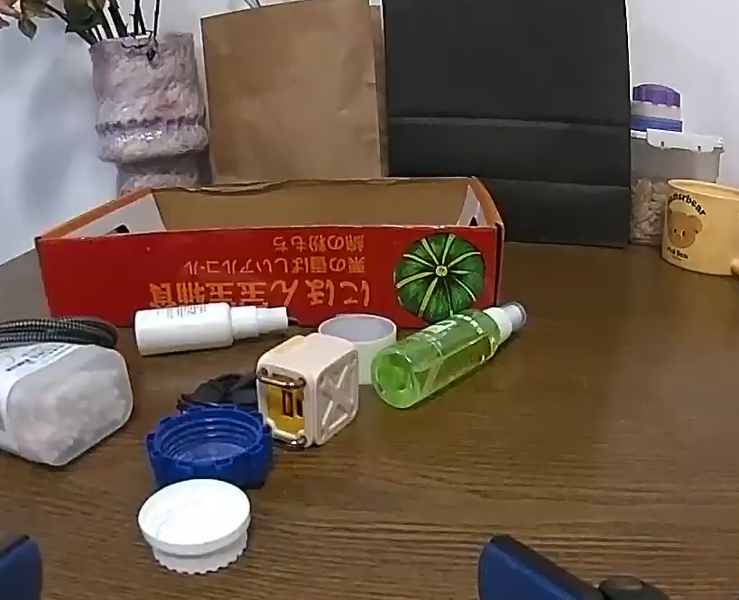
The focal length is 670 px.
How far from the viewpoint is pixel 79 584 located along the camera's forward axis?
20.9 centimetres

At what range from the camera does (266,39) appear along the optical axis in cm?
72.5

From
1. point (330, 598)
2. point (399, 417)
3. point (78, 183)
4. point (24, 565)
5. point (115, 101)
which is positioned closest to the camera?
point (24, 565)

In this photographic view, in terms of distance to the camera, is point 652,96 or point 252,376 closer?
point 252,376

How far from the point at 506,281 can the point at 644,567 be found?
351 mm

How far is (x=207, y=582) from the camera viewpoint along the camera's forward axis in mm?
215

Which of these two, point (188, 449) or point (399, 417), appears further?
point (399, 417)

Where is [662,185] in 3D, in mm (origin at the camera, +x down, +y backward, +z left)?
(-127, -660, -313)

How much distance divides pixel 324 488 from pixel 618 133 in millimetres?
524

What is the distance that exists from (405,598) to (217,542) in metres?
0.07

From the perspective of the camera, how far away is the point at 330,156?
73.7 cm

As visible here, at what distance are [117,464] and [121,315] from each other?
0.631 ft

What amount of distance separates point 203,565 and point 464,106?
1.819 ft

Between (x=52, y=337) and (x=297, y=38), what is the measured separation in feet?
1.68

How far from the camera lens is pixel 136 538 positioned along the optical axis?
0.778ft

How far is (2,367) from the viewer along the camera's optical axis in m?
0.29

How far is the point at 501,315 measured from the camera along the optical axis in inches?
15.72

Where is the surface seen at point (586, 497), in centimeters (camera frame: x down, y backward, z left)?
(8.0, -26.4, -9.3)

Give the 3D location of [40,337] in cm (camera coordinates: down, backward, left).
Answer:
(1.7, -31.9, 17.0)

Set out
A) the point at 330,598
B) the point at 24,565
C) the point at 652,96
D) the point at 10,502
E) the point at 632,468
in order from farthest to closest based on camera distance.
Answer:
the point at 652,96 → the point at 632,468 → the point at 10,502 → the point at 330,598 → the point at 24,565

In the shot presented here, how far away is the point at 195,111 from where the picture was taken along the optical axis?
740 millimetres

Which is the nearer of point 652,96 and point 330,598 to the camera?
point 330,598

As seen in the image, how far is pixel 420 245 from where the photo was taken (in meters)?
0.43
